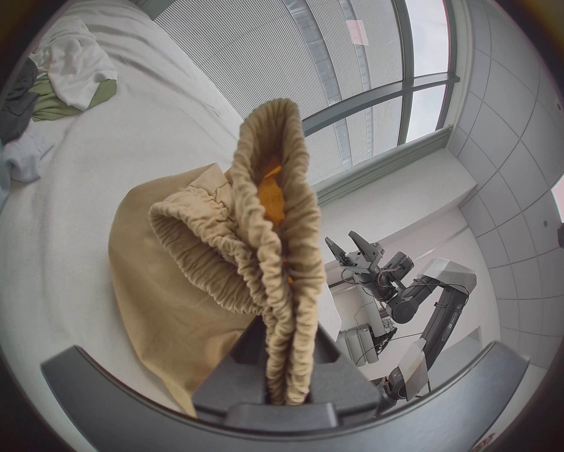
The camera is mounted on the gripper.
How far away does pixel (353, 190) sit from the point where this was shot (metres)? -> 1.932 metres
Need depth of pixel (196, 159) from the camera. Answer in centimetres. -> 29.8 centimetres
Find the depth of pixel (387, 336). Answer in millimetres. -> 1600 millimetres
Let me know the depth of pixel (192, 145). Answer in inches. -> 11.9 inches
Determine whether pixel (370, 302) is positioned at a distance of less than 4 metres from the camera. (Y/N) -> Y
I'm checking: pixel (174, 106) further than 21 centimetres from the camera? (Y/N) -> Y
